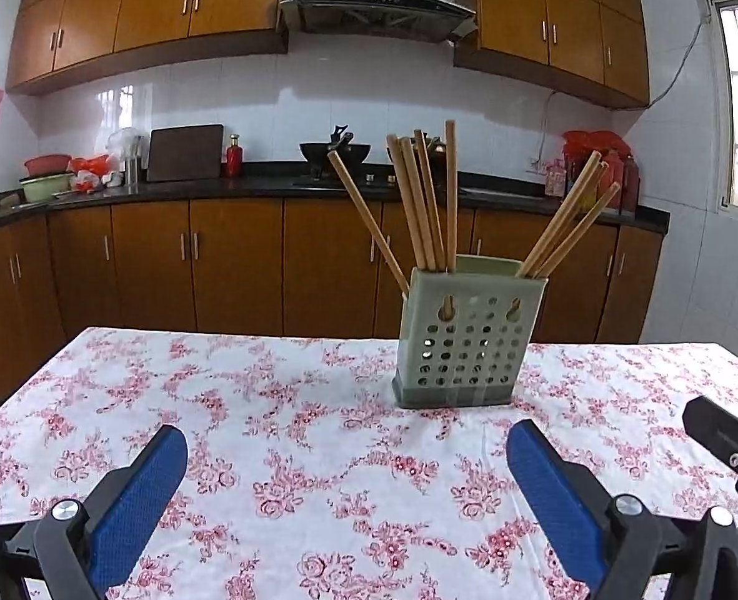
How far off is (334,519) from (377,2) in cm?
177.2

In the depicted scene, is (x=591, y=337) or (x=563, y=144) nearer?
(x=591, y=337)

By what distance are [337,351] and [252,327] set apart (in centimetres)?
119.4

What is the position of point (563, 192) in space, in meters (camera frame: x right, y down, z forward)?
(1.125, -0.622, 1.960)

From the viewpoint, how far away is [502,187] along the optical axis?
6.679 ft

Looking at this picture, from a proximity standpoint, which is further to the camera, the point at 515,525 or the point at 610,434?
the point at 610,434

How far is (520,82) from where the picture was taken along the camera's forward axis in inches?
72.85

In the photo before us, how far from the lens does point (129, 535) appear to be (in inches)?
2.66

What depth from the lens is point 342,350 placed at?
473mm

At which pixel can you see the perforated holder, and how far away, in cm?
(464,341), 36.0 cm

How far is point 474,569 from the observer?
0.20 meters

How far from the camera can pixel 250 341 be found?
473 millimetres

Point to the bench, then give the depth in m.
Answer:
(285, 509), 0.240 m

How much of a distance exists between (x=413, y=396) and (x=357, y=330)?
4.134 ft

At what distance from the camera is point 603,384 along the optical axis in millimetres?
439

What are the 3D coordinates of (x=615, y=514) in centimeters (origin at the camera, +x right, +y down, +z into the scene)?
(5.5, 4.6, 6.2)

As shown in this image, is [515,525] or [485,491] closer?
[515,525]

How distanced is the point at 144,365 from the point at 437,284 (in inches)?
13.42

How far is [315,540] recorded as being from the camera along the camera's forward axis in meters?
0.22
